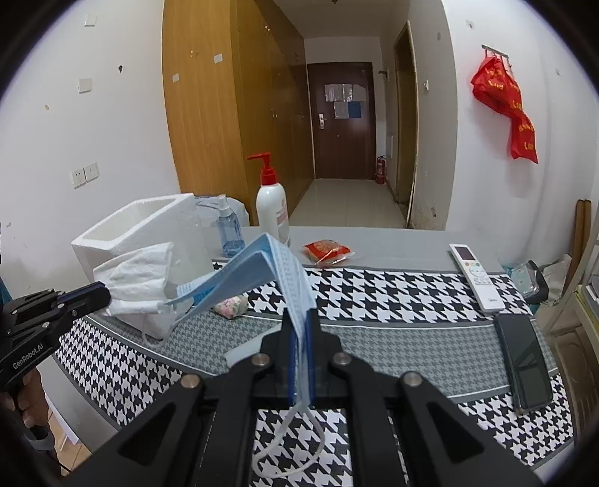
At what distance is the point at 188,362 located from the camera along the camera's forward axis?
0.827 ft

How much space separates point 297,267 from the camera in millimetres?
121

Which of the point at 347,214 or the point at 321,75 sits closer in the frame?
the point at 347,214

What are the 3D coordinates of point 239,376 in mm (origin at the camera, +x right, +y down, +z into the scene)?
(-21, 42, 69)

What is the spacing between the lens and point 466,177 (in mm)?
987

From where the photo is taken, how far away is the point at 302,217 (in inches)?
97.13

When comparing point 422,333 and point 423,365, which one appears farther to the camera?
point 422,333

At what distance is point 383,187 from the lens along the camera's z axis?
3.231 metres

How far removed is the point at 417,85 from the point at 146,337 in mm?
2222

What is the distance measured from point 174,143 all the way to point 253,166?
0.648 m

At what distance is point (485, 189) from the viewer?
97.9 cm

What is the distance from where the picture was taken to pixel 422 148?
1.519m

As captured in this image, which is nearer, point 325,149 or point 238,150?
point 238,150

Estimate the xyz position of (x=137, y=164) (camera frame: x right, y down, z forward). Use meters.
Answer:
(-1.032, -0.575, 1.103)

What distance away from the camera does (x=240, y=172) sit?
140.6 cm

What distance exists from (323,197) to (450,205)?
202.0cm

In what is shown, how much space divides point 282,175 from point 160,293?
7.097ft

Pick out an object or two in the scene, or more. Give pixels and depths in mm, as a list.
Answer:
- pump bottle (272, 210): 363 mm
- white remote (476, 275): 309 mm
- blue spray bottle (229, 232): 438 mm
- pale blue face mask (258, 270): 128 mm
- red snack packet (328, 251): 406 mm
- houndstooth tablecloth (374, 289): 346 mm
